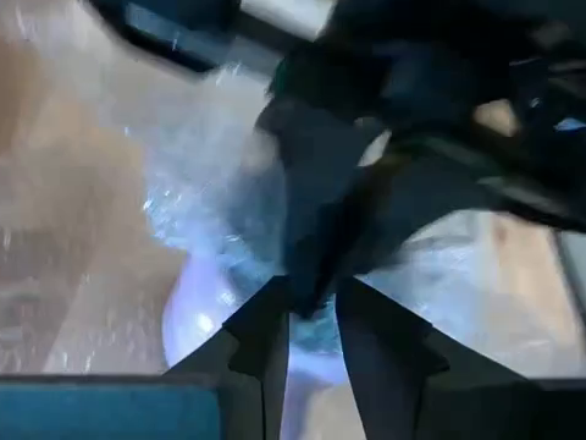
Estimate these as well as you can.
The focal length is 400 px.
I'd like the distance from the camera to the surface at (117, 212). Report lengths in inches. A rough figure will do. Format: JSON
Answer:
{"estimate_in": 9}
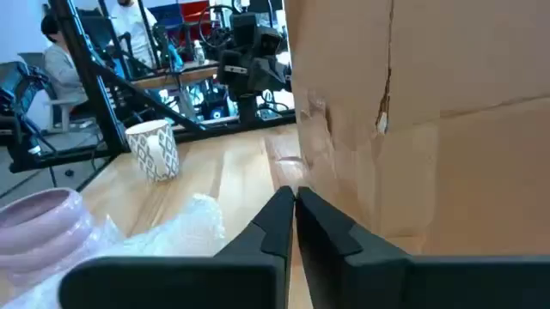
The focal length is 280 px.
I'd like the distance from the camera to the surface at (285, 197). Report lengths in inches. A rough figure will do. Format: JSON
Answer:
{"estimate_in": 4}
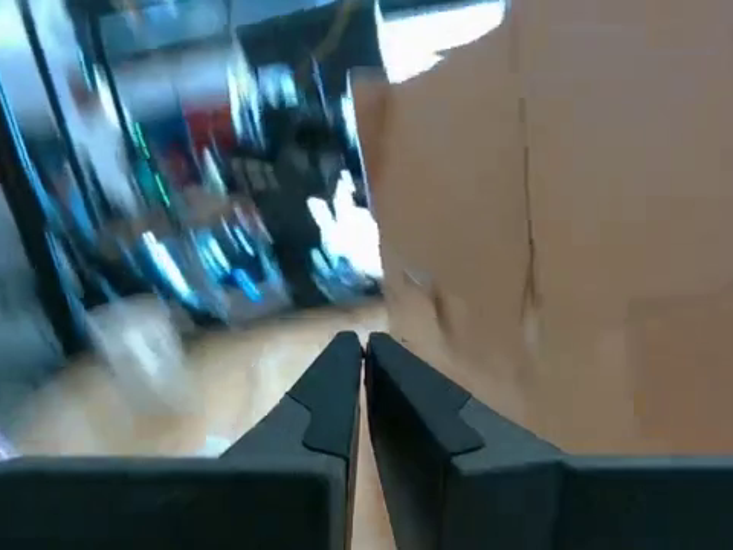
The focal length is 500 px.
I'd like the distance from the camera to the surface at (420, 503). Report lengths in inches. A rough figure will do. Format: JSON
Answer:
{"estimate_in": 3}
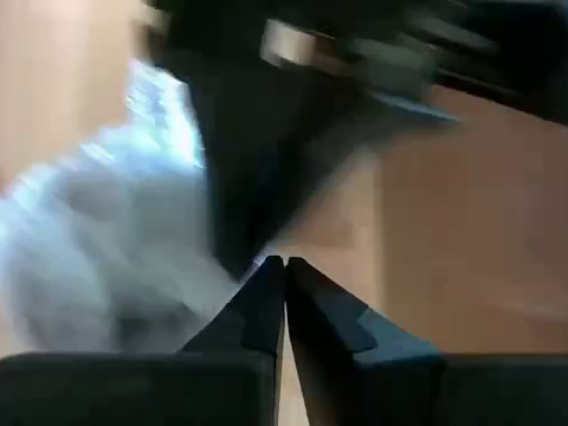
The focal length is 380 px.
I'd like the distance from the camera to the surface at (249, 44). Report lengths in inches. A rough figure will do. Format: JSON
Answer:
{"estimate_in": 3}
